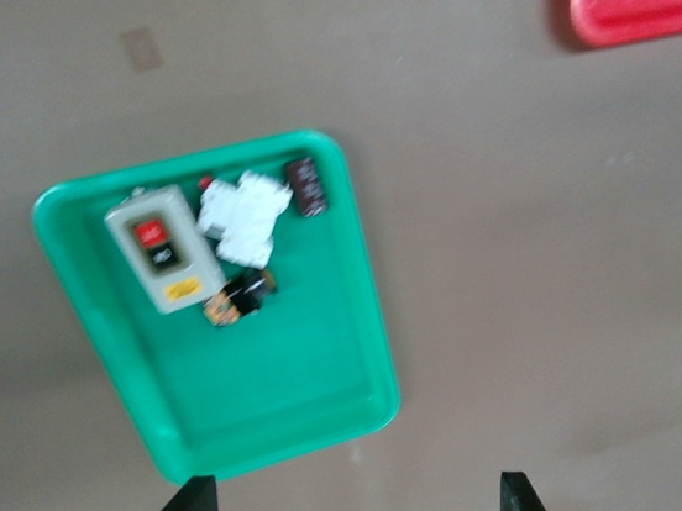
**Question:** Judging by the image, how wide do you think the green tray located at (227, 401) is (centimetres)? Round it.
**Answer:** About 26 centimetres across.

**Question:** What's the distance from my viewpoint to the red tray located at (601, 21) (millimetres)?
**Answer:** Roughly 458 millimetres.

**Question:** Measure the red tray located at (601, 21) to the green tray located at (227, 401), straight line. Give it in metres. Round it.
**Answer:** 0.54 metres or so.

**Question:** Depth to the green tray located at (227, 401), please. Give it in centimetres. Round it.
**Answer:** Estimated at 52 centimetres.

